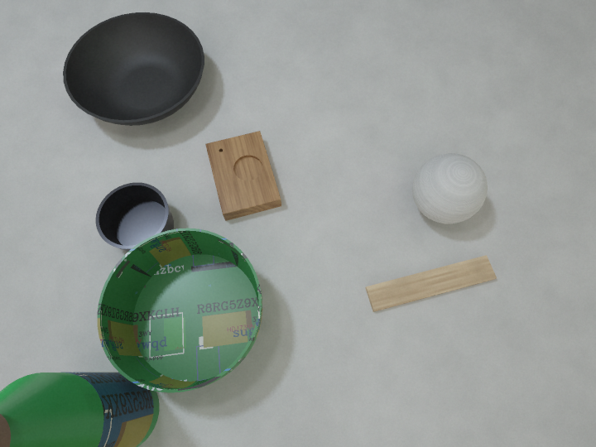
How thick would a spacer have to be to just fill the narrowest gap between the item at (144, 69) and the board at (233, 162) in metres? 0.045
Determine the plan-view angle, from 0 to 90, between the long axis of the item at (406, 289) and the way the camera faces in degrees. 73
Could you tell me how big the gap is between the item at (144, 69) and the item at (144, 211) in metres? 0.063
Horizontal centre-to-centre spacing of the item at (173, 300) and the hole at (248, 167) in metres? 0.150
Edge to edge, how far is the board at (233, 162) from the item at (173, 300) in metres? 0.035
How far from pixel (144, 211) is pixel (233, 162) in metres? 0.100
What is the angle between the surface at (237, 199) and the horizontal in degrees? 0
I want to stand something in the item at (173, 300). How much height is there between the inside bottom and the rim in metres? 0.055
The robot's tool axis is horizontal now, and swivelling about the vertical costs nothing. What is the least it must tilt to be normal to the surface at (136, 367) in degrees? 5
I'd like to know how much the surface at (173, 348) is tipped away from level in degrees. 0
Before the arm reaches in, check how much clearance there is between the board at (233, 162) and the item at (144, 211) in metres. 0.047
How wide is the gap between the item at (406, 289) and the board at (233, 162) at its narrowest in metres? 0.116
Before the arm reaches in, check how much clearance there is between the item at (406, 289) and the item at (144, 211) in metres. 0.194
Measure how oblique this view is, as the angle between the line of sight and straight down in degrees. 21
